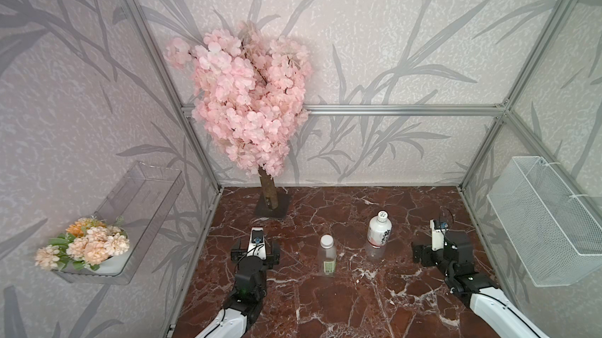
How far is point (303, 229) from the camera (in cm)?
108.1
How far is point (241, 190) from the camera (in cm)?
122.5
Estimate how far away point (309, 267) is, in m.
0.97
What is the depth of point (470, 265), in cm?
63.8
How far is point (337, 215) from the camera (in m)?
1.13
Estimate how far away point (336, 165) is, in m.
1.19
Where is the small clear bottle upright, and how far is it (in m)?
(327, 250), 0.914 m
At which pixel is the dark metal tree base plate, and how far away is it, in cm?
(262, 209), 113.5 cm
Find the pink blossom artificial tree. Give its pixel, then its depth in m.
(261, 118), 0.650 m
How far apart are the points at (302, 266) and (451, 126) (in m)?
0.81
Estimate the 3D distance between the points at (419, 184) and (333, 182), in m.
0.41
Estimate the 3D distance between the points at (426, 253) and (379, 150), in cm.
53.9
